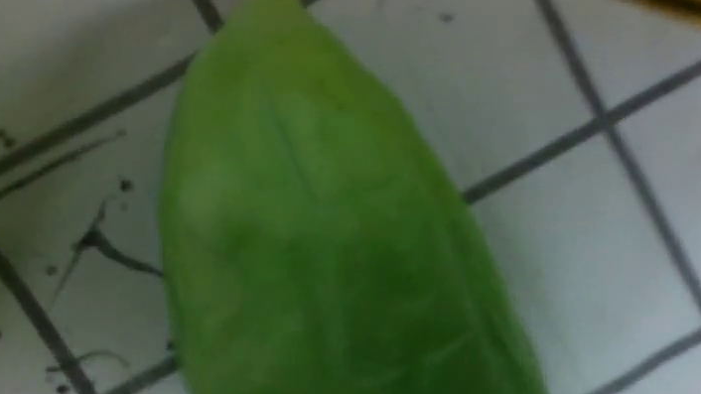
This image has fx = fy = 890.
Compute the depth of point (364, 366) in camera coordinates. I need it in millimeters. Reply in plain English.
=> I'd estimate 104 millimeters.
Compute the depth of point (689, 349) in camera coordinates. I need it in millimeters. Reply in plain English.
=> I'd estimate 146 millimeters.
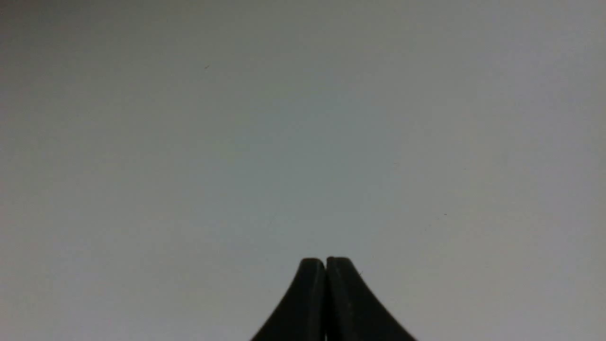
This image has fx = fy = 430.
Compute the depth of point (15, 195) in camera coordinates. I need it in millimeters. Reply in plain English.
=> I'd estimate 359 millimeters.
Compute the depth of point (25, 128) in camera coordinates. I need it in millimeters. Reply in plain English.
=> I'd estimate 367 millimeters.
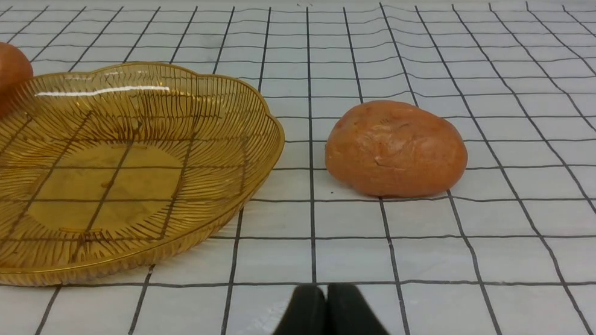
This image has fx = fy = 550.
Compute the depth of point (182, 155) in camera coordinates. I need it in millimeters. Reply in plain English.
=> I'd estimate 425 millimeters.
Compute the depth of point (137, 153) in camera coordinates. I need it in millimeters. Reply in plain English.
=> I'd estimate 428 millimeters.
